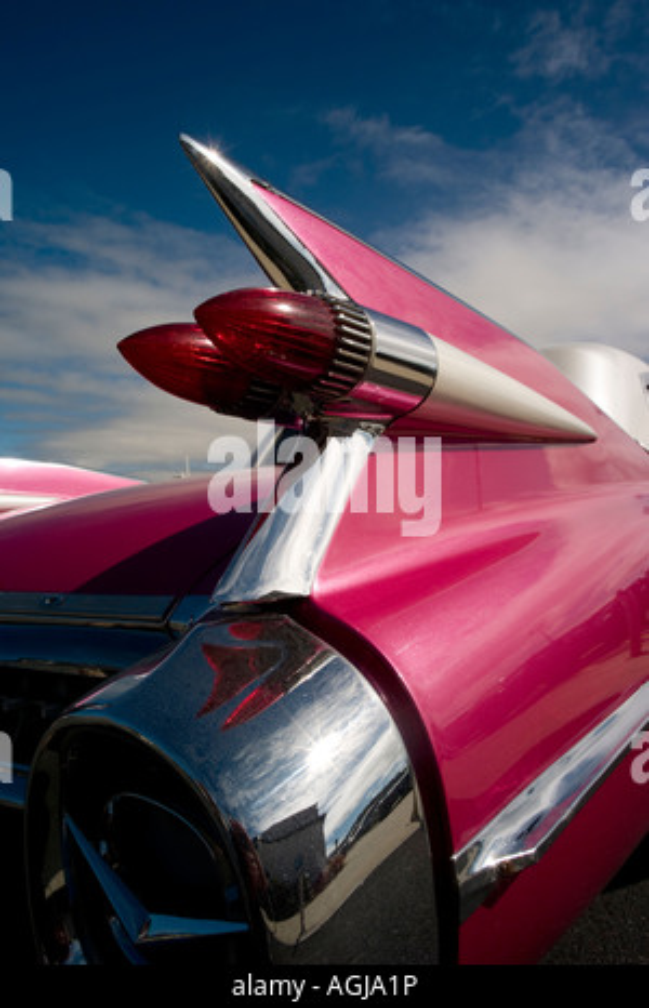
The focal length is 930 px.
Q: In this picture, how far from the camera is the red tail light lens at (290,338), in centimeters? Use a full sentence.
A: From the viewpoint of this photo, the red tail light lens at (290,338) is 87.8 cm away.
Q: Between the surface at (312,550) and the red tail light lens at (290,338), how far is it, in centimeters? Use a full sentence.
A: A string stretched from the red tail light lens at (290,338) to the surface at (312,550) would measure 21.0 cm.
Q: Depth check: which is nearer the camera, the surface at (312,550) or the surface at (310,797)? Use a full sentence.
A: Measured from the camera, the closer of the surface at (312,550) and the surface at (310,797) is the surface at (310,797).
